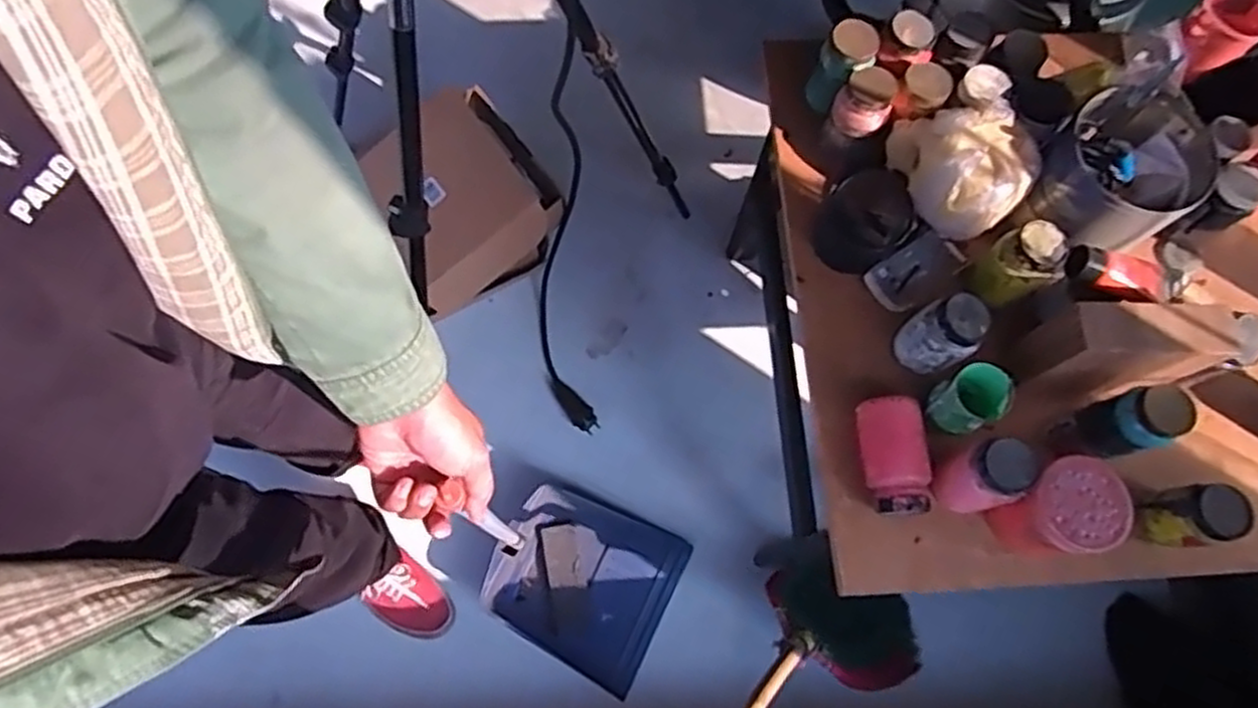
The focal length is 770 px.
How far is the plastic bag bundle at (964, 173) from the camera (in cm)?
86.5
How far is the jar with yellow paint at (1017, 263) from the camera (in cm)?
83.5
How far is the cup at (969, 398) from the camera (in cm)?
81.2
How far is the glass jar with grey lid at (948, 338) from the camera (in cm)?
82.4
